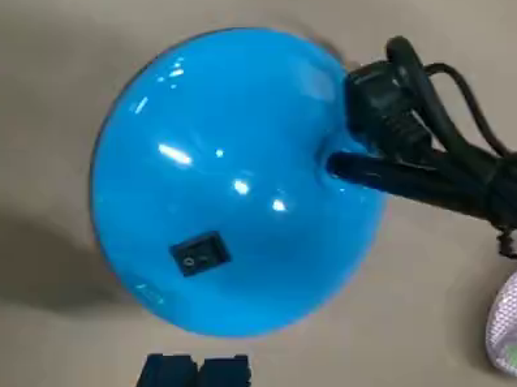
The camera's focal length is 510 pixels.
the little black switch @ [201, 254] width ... 0.014 m
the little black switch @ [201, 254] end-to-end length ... 0.020 m
